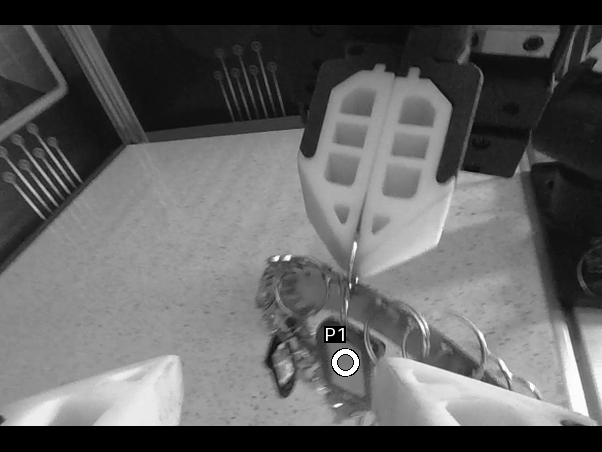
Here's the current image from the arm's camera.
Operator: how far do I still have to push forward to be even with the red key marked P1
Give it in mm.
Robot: 32 mm
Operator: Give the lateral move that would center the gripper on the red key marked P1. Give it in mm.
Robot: right: 22 mm
